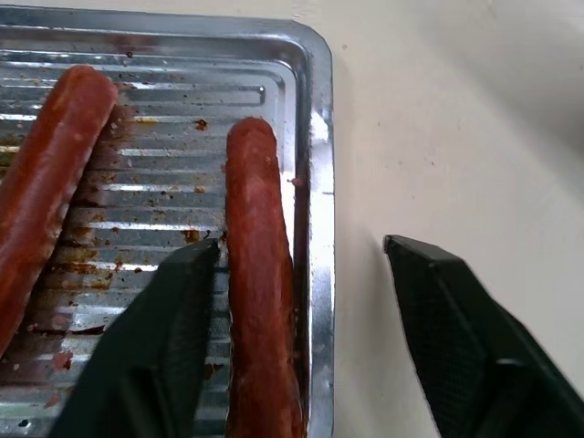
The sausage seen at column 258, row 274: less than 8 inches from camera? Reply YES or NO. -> YES.
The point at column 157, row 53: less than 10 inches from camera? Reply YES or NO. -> YES.
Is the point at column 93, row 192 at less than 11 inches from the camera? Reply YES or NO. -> YES.
